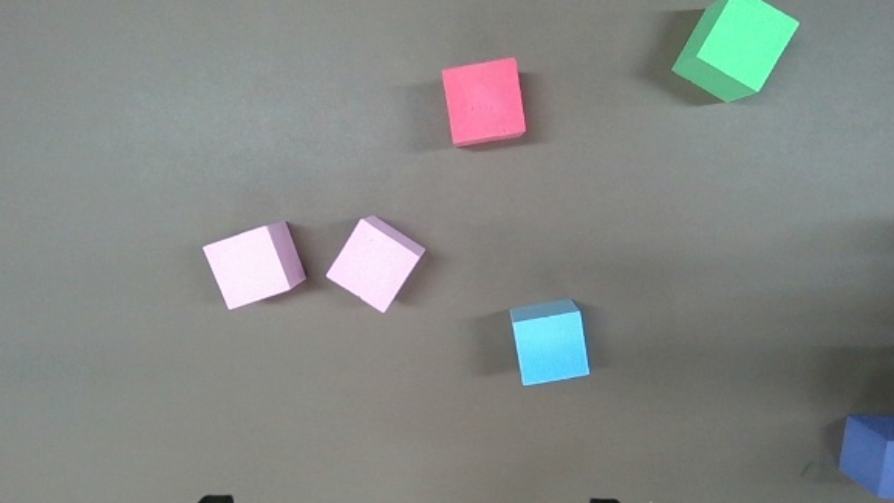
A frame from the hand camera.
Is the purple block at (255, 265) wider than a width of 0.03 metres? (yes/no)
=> yes
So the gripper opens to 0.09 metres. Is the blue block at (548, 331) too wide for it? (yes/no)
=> no
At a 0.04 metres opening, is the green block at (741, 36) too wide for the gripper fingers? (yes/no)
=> yes
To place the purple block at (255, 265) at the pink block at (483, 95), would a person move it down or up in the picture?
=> up
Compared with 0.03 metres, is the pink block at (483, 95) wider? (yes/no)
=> yes
